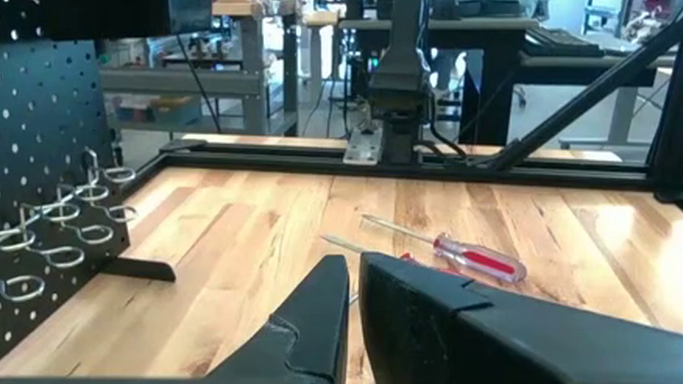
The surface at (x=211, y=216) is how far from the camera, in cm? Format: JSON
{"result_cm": 63}
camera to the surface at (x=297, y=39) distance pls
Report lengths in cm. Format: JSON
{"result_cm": 288}
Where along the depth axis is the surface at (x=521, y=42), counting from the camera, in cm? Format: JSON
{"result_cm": 119}
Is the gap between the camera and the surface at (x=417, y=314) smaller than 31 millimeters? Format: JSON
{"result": false}
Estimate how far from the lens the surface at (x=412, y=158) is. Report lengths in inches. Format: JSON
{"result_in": 30}
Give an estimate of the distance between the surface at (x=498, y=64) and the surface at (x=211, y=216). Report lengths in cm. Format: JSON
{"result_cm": 86}
